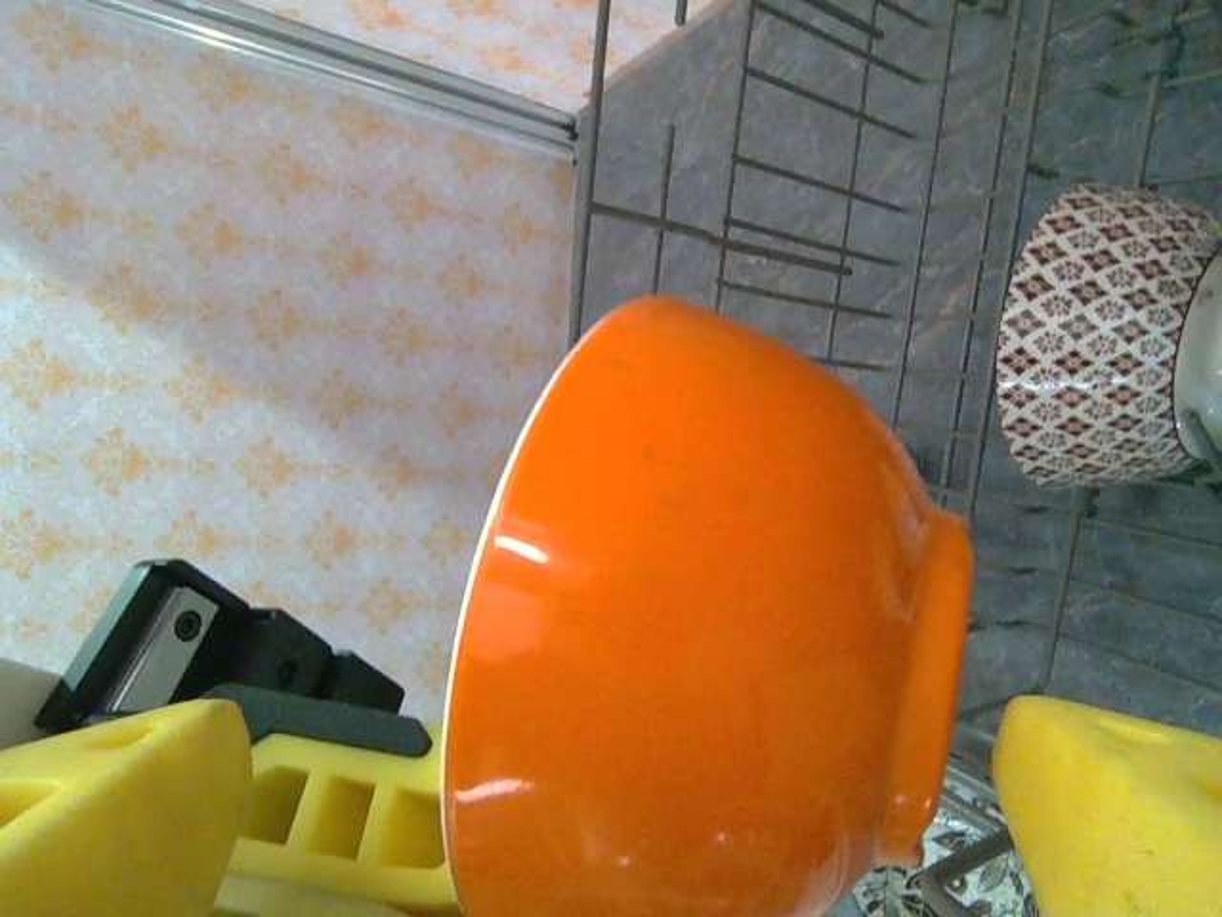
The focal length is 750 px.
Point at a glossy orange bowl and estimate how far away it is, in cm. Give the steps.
Location: (711, 644)
Edges: (468, 593), (959, 663)
Size in the image = sqrt((959 - 468)^2 + (663 - 593)^2) = 496 px
Actual size: about 6.2 cm
Distance = focal length * actual size / size in the image = 750 * 6.2 / 496 = 9.4 cm
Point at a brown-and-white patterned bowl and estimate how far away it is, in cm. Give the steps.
Location: (1114, 258)
Edges: (1085, 484), (1122, 190)
Size in the image = sqrt((1122 - 1085)^2 + (484 - 190)^2) = 296 px
Actual size: about 10.4 cm
Distance = focal length * actual size / size in the image = 750 * 10.4 / 296 = 26.4 cm
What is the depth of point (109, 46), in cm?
63.9
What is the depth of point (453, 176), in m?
0.81
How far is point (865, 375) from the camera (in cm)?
47.0
